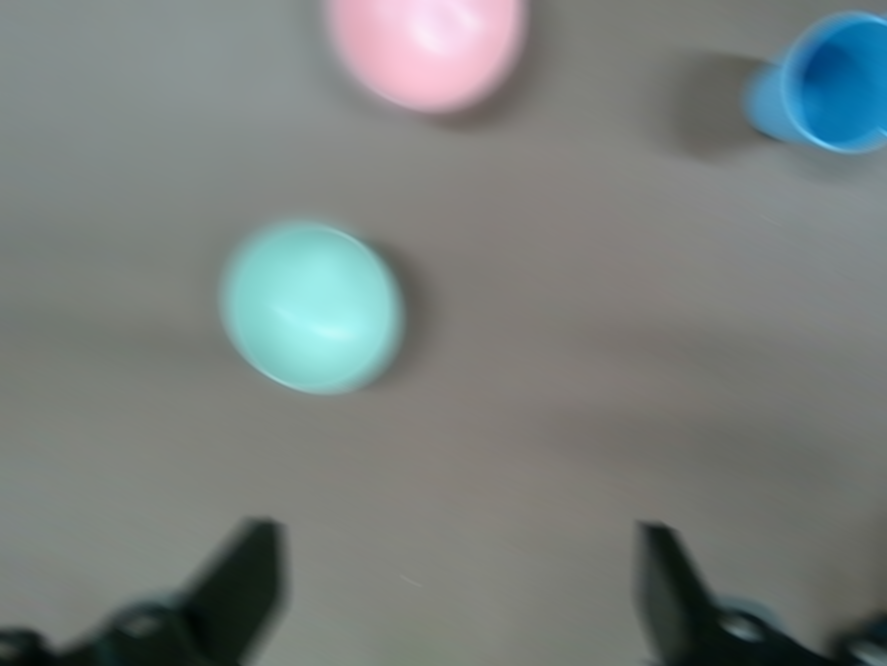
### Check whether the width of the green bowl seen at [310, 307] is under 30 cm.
Yep.

